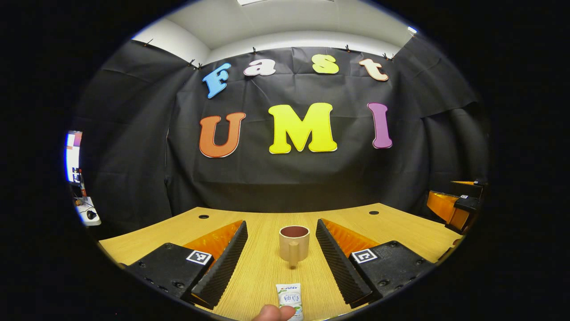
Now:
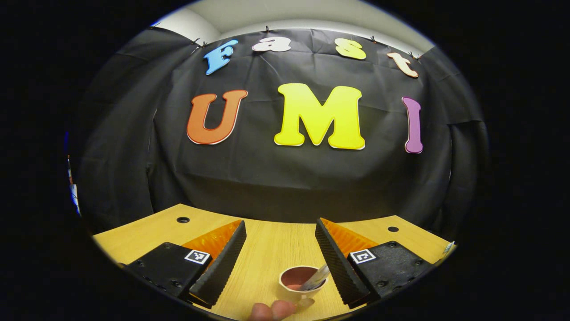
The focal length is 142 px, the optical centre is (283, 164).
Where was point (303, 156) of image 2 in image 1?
[291, 160]
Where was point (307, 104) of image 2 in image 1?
[291, 121]
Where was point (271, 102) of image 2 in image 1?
[264, 121]
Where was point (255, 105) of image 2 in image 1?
[252, 125]
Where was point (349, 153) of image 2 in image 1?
[325, 154]
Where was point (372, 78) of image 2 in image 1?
[343, 89]
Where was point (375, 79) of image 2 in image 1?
[346, 90]
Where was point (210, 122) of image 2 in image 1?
[218, 139]
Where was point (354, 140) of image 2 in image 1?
[328, 144]
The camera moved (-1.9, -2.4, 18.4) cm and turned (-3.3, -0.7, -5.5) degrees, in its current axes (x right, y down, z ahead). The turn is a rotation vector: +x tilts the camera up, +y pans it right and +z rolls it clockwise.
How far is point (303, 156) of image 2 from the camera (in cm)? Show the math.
Same point in image 1: (291, 160)
Lens distortion: small
Corrected for the turn = (291, 160) rotated by (3.3, 0.7, 5.5) degrees = (294, 153)
Shift in x = 294 - 303 = -9 px, too small to triangulate
Depth by eye ≈ 49.3 cm
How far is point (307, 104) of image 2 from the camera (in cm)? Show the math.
Same point in image 1: (291, 121)
Lens distortion: too large to triangulate
Depth by eye ≈ 49.3 cm
